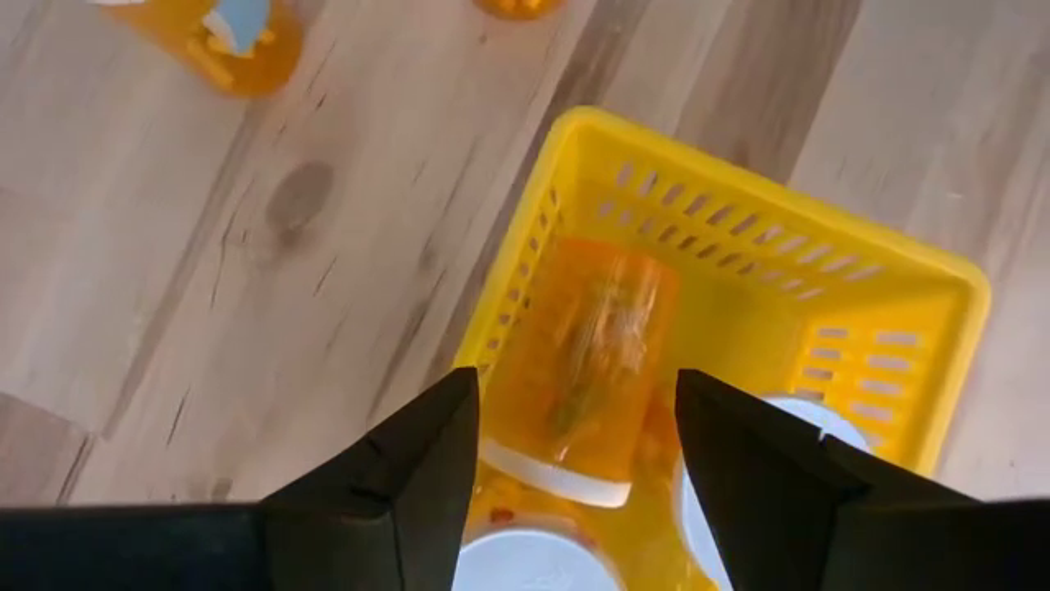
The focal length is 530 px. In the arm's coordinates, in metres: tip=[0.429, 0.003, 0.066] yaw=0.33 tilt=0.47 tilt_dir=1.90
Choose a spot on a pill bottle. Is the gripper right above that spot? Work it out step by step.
Pill bottle: at (578, 352)
Spot straight below the gripper: (573, 378)
Gap right in the image ~ 0.002 m
Gap up in the image ~ 0.008 m
Image right, in the arm's axes = (cos(yaw), sin(yaw)) = (cos(0.33), sin(0.33)) = (0.946, 0.324)
Image up, in the arm's axes = (-sin(yaw), cos(yaw)) = (-0.324, 0.946)
Move = gap right * image right + gap up * image up = 0.002 * (0.946, 0.324) + 0.008 * (-0.324, 0.946) = (-0.001, 0.008) m
Target = tip + move = (0.429, 0.003) + (-0.001, 0.008) = (0.428, 0.011) m
Distance to move = sqrt((-0.001)**2 + 0.008**2) = 0.008 m
Lined up (within 0.02 m)? 0.008 < 0.02, so yes
